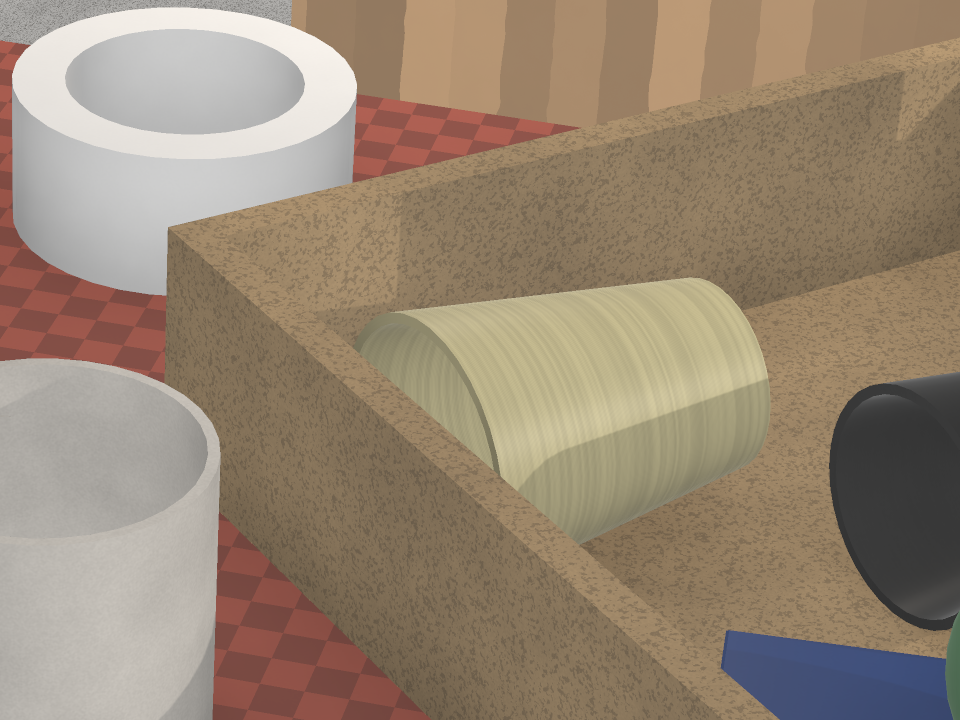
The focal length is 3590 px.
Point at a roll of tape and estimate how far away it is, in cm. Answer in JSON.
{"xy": [171, 83], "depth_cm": 118.1}
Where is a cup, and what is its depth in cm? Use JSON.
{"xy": [588, 392], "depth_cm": 94.9}
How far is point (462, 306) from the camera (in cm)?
96.3
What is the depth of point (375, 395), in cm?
92.6
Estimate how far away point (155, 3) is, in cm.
341.6
